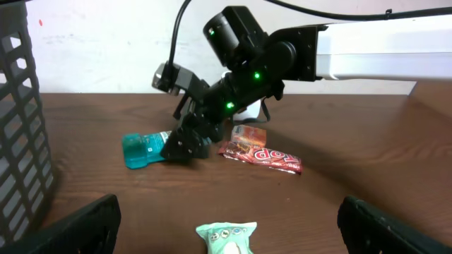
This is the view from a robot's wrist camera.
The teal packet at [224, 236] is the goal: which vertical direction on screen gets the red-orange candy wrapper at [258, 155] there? down
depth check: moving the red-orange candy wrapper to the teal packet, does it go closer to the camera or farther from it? closer
